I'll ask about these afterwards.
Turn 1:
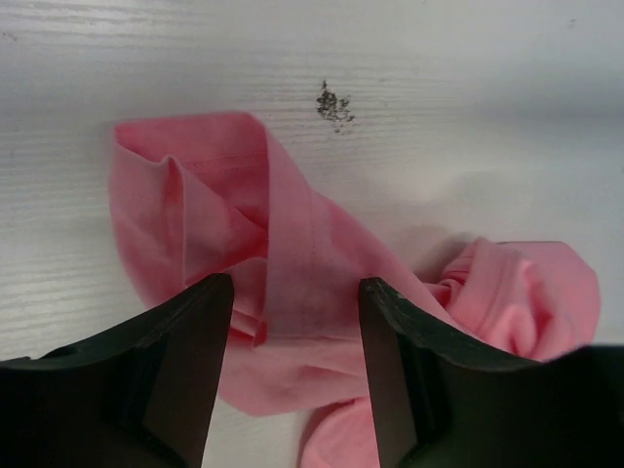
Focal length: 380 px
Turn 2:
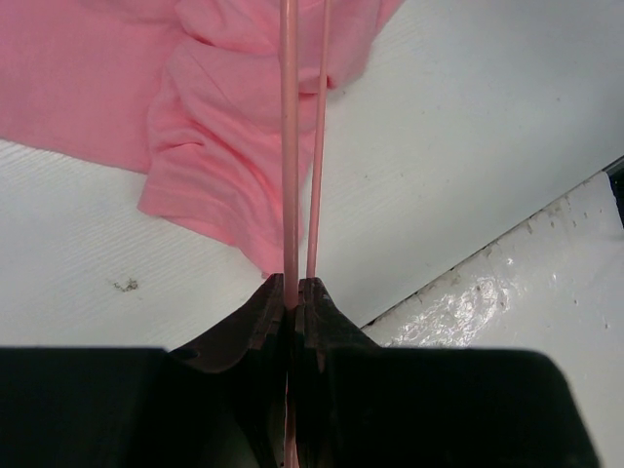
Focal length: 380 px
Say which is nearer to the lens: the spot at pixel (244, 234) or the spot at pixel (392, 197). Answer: the spot at pixel (244, 234)
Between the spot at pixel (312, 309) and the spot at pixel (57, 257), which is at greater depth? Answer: the spot at pixel (57, 257)
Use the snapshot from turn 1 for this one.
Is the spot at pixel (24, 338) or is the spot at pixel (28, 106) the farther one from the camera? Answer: the spot at pixel (24, 338)
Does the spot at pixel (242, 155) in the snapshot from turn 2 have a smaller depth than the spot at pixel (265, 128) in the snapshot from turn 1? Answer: no
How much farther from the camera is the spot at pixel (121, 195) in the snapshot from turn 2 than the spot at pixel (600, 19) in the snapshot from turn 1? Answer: 8.6 centimetres
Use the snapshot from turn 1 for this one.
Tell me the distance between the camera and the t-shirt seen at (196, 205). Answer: 13.8 centimetres
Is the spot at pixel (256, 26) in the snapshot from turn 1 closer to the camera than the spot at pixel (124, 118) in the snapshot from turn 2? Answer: yes
